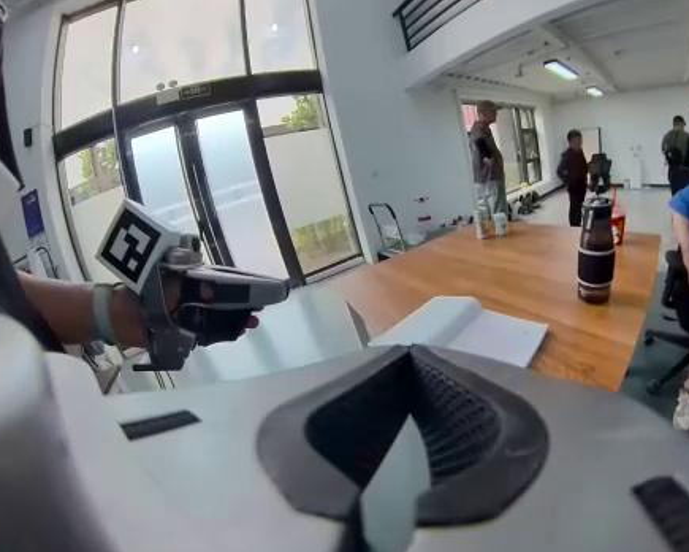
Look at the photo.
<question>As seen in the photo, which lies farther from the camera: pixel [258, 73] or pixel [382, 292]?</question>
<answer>Pixel [258, 73]</answer>
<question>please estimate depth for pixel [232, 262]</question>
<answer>3.04 m</answer>
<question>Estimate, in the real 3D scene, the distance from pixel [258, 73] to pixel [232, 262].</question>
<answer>2.39 m</answer>
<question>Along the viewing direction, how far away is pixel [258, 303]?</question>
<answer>0.26 m</answer>
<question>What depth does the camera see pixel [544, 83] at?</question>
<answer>2.87 m</answer>
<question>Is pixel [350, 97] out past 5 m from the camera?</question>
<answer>No</answer>
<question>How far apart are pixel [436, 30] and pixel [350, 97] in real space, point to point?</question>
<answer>1.39 m</answer>
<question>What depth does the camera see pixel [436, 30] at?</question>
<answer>1.79 m</answer>
